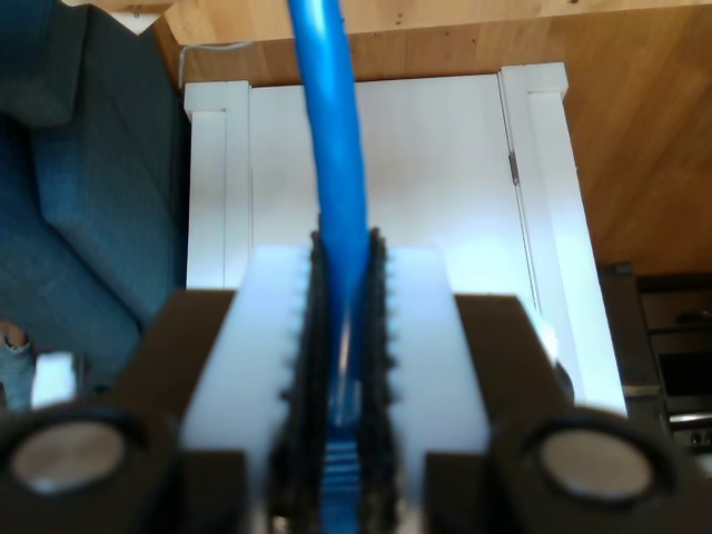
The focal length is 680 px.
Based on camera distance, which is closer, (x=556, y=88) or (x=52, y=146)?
(x=52, y=146)

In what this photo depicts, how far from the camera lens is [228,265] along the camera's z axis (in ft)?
4.844

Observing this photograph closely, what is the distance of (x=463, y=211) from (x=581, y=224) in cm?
28.1

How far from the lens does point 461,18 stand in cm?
70.7

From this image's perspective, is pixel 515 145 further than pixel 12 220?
Yes

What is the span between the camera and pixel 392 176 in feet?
5.318

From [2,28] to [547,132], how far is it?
4.060 ft

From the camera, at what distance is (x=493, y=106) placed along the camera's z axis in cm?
172.5

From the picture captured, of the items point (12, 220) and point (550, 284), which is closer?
point (12, 220)

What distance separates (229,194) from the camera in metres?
1.547

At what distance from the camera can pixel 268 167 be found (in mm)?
1590

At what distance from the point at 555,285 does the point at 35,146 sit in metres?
1.082

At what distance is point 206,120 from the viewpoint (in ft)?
5.327

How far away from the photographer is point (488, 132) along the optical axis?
5.547 feet

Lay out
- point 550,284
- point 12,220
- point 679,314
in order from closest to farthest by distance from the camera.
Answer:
point 12,220 → point 550,284 → point 679,314

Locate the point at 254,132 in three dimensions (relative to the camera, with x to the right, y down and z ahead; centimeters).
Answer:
(-26.3, -31.5, 162.4)

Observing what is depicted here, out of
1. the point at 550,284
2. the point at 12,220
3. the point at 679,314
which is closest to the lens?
the point at 12,220

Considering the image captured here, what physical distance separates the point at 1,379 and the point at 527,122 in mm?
1860

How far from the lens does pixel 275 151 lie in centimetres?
160.9

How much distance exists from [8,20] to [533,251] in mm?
1127

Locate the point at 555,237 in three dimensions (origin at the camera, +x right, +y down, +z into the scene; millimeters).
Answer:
(447, -63, 1586)

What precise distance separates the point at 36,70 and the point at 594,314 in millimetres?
1192

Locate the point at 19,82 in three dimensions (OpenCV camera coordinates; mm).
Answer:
(-450, -238, 891)
